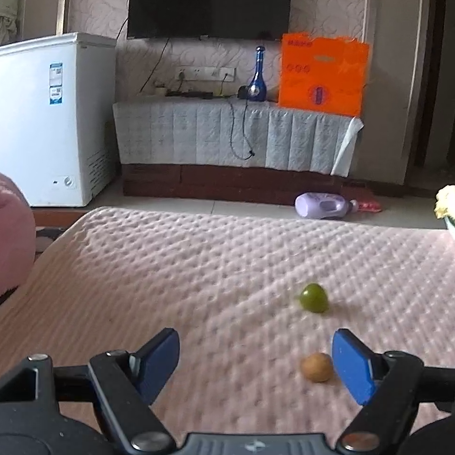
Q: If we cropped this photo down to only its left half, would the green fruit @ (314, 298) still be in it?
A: No
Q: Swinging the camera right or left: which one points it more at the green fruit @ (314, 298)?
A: Right
